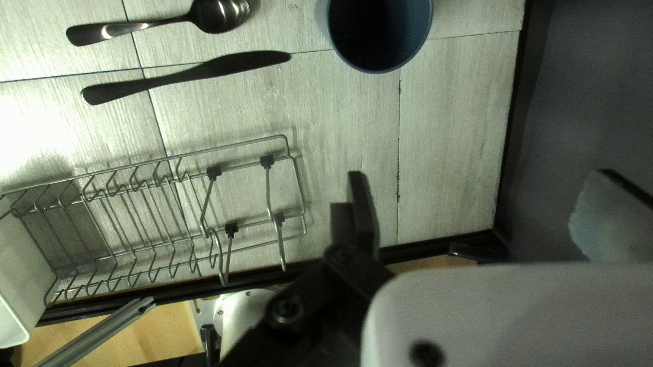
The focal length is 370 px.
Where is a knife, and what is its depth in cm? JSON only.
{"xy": [183, 76], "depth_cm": 42.2}
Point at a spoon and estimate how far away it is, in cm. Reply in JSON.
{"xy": [215, 16], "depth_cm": 39.4}
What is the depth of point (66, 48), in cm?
39.2
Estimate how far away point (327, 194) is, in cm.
52.4
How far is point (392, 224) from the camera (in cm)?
56.8
